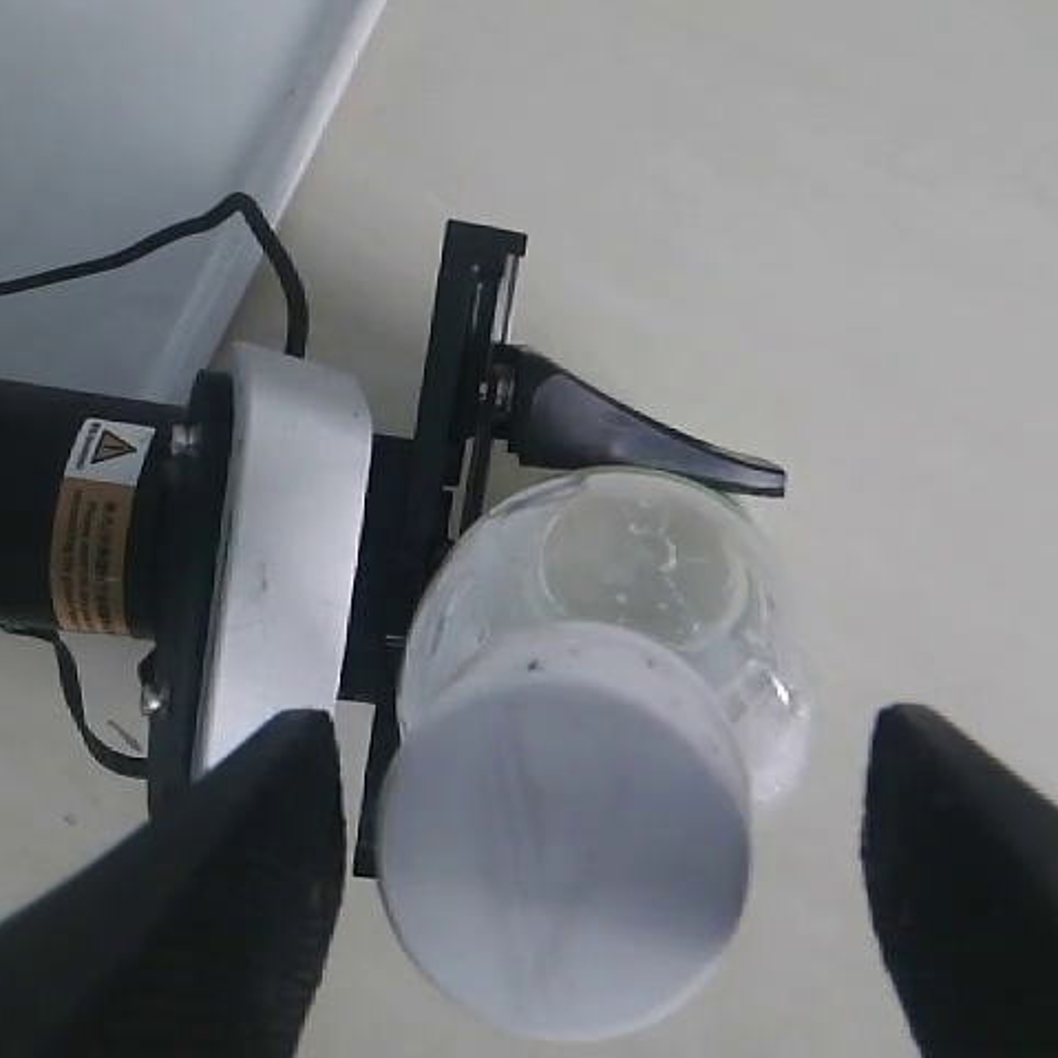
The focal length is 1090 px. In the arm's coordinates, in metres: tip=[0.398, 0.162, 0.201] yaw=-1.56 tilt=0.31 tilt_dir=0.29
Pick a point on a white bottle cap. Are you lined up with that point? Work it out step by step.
White bottle cap: at (566, 820)
Going straight down, the gripper lands at: (609, 789)
Gap right in the picture ≈ -0.003 m
Gap up in the picture ≈ 0.001 m
Picture right, in the arm's axes = (cos(yaw), sin(yaw)) = (cos(-1.56), sin(-1.56)) = (0.011, -1.000)
Picture up, in the arm's axes = (-sin(yaw), cos(yaw)) = (1.000, 0.011)
Move = gap right × picture right + gap up × picture up = -0.003 × (0.011, -1.000) + 0.001 × (1.000, 0.011) = (0.001, 0.003) m
Goal = tip + move = (0.398, 0.162) + (0.001, 0.003) = (0.399, 0.165) m
Distance to move = √(0.001² + 0.003²) = 0.003 m
Lined up (within 0.02 m)? 0.003 < 0.02, so yes
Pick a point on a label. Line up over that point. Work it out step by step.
Label: at (96, 493)
Going straight down, the gripper lands at: (609, 789)
Gap right in the picture ≈ -0.118 m
Gap up in the picture ≈ 0.022 m
Picture right, in the arm's axes = (cos(yaw), sin(yaw)) = (cos(-1.56), sin(-1.56)) = (0.011, -1.000)
Picture up, in the arm's axes = (-sin(yaw), cos(yaw)) = (1.000, 0.011)
Move = gap right × picture right + gap up × picture up = -0.118 × (0.011, -1.000) + 0.022 × (1.000, 0.011) = (0.021, 0.118) m
Goal = tip + move = (0.398, 0.162) + (0.021, 0.118) = (0.419, 0.280) m
Distance to move = √(0.021² + 0.118²) = 0.120 m
Lined up before the move (within 0.02 m)? 0.120 ≥ 0.02, so no
